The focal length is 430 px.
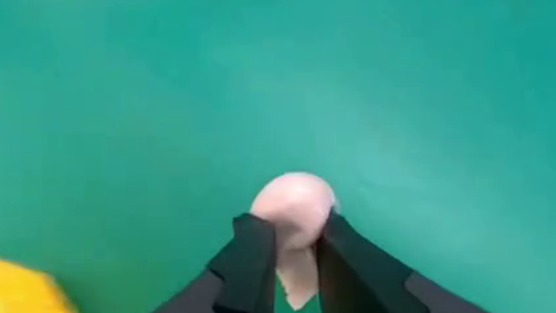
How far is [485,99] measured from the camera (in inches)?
6.66

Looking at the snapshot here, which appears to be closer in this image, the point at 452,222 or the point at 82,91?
the point at 452,222

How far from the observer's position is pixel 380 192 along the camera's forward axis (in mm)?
165

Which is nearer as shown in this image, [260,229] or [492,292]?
[260,229]

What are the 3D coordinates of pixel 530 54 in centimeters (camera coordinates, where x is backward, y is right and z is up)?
(-17.0, 9.8, 4.0)

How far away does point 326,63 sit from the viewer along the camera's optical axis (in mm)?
180

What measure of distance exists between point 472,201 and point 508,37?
67mm

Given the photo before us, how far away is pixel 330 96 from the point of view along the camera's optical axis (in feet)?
0.58

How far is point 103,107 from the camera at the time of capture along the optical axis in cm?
19.5

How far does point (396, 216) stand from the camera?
163 millimetres

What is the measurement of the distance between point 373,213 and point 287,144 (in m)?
0.04

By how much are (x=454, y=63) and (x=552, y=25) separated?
0.04m

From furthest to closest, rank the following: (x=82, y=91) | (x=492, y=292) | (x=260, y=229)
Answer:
(x=82, y=91) → (x=492, y=292) → (x=260, y=229)

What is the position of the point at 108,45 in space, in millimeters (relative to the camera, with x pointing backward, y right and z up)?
(-202, -82, 53)

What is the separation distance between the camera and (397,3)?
18.1cm

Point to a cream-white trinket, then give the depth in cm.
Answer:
(293, 215), 9.8 cm

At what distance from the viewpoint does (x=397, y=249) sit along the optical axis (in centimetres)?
16.1

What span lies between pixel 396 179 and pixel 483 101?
0.150 feet
